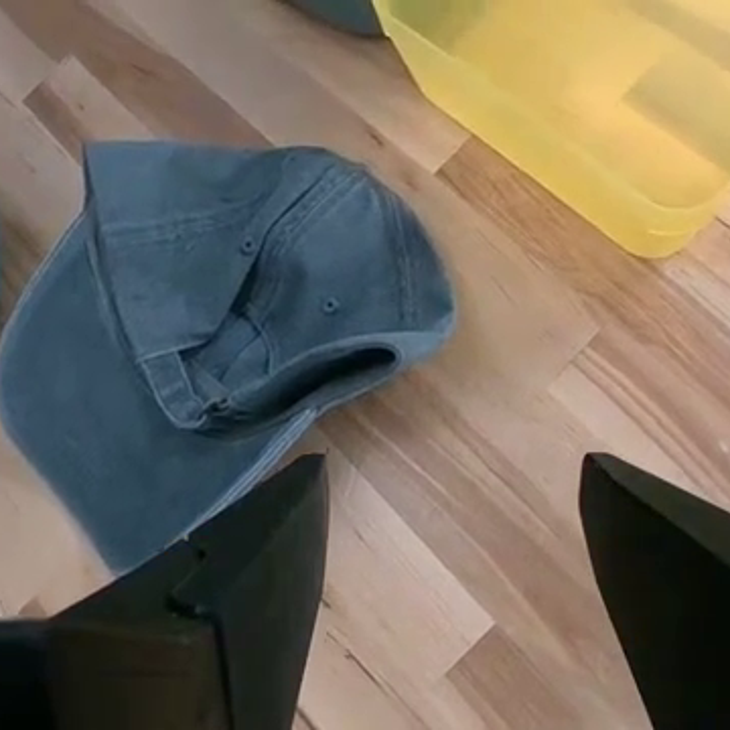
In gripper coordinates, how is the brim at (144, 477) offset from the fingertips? 139 mm to the left, then 108 mm down, then 188 mm forward
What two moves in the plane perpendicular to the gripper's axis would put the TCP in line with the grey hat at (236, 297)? 97 mm to the left, then 28 mm down
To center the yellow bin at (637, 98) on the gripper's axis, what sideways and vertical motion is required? 107 mm to the right, then 68 mm up
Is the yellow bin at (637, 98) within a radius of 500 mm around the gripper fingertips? yes
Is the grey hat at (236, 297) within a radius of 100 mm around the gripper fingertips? no
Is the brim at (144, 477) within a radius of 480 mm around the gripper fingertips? yes
